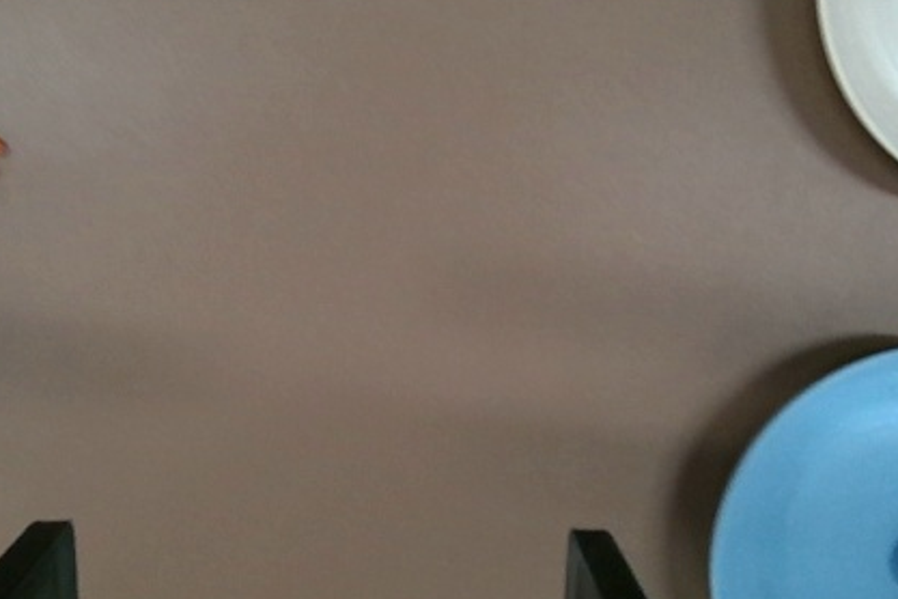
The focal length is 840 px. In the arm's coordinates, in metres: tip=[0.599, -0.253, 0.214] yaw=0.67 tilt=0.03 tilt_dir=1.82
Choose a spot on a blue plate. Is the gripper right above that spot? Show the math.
Blue plate: at (888, 528)
Spot straight below the gripper: (347, 362)
Gap right in the picture ≈ 0.250 m
Gap up in the picture ≈ -0.084 m
Picture right, in the arm's axes = (cos(yaw), sin(yaw)) = (cos(0.67), sin(0.67)) = (0.784, 0.621)
Picture up, in the arm's axes = (-sin(yaw), cos(yaw)) = (-0.621, 0.784)
Move = gap right * picture right + gap up * picture up = 0.250 * (0.784, 0.621) + (-0.084) * (-0.621, 0.784) = (0.248, 0.089) m
New position = tip + move = (0.599, -0.253) + (0.248, 0.089) = (0.847, -0.164) m
Length of the move = sqrt(0.248^2 + 0.089^2) = 0.263 m
Lined up (within 0.02 m)? 0.263 >= 0.02, so no
